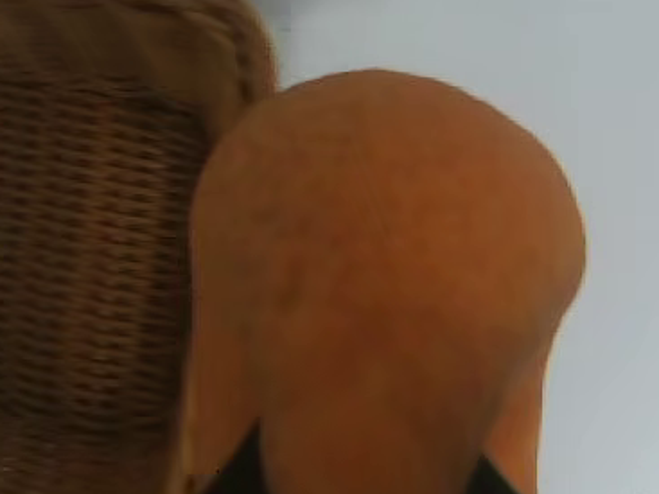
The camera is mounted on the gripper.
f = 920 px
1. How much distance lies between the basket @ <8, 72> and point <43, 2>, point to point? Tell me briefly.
roughly 7.0cm
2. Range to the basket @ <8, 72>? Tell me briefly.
About 32.8cm.
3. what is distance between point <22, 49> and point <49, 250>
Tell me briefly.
About 7.2cm apart.
